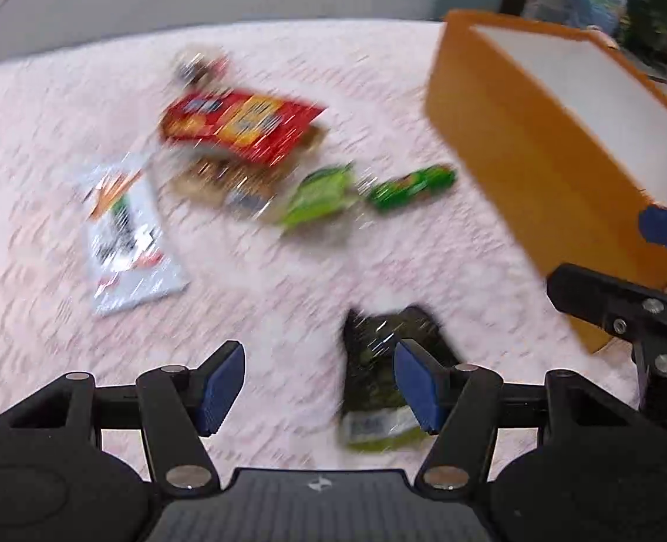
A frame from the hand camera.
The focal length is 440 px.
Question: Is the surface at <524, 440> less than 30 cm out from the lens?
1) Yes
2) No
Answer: 1

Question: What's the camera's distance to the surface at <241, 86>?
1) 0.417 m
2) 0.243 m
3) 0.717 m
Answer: 1

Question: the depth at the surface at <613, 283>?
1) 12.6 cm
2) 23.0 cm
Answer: 1

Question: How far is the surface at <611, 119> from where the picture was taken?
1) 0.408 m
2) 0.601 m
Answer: 1

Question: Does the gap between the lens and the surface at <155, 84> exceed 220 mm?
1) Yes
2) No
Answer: 1

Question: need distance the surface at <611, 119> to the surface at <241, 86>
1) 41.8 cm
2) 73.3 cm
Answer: 1

